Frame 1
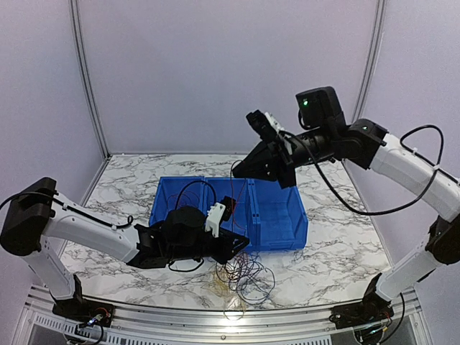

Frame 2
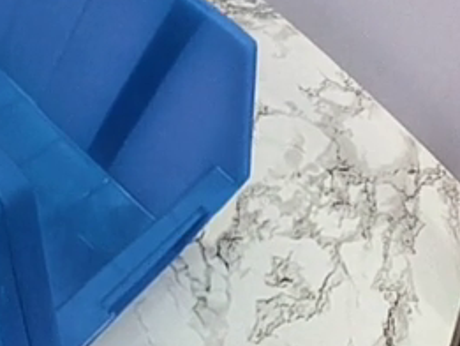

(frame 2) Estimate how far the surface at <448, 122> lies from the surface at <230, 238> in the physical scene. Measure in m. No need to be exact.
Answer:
0.37 metres
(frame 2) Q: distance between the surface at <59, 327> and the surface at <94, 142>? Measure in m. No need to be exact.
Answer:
0.14 metres
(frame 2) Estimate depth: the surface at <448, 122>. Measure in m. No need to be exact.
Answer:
0.60 metres
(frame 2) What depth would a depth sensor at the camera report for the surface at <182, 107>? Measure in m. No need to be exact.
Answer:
0.27 metres
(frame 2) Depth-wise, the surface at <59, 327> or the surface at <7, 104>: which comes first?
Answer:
The surface at <59, 327>
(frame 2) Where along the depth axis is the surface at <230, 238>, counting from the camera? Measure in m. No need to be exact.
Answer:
0.33 metres
